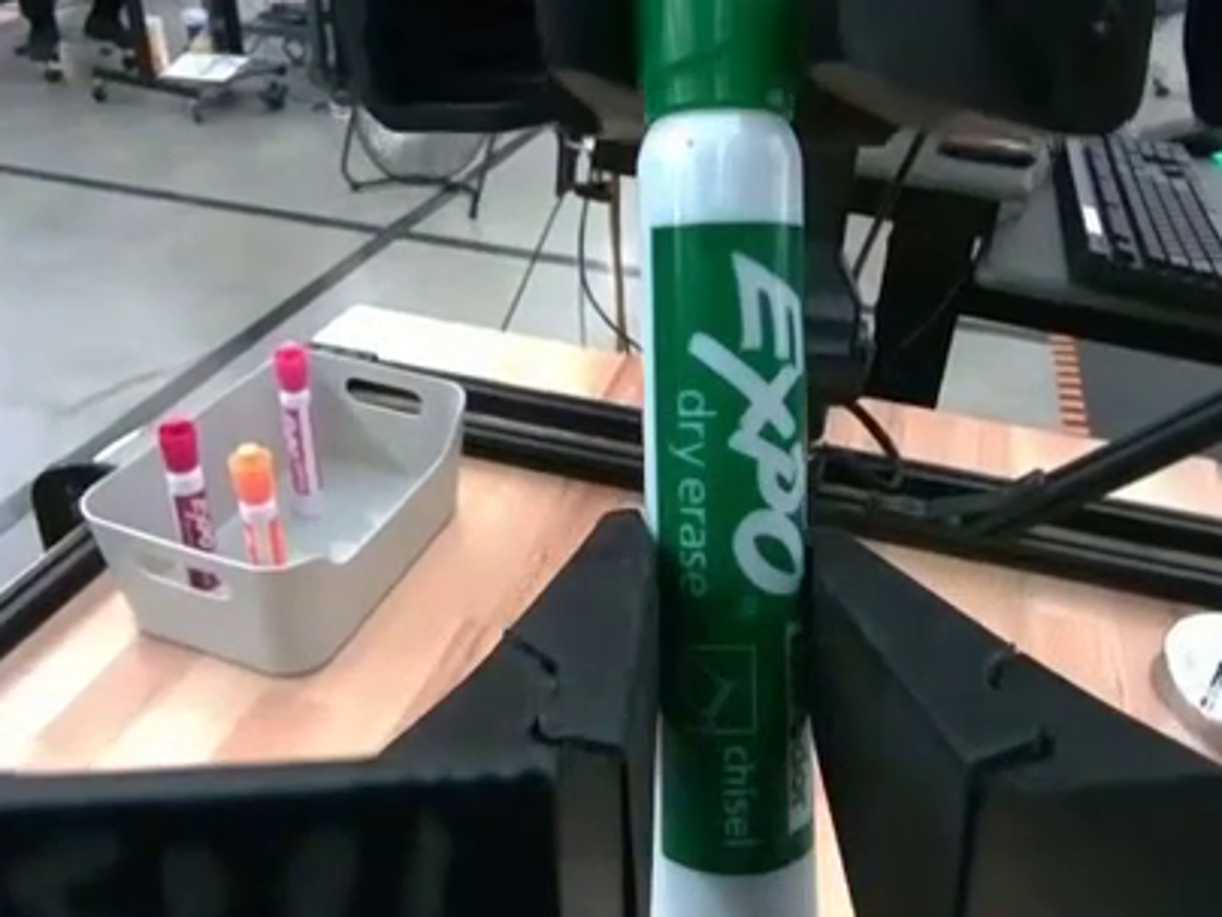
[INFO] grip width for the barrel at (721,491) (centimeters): 1.5
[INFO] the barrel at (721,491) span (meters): 0.074
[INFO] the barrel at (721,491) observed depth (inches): 3.7
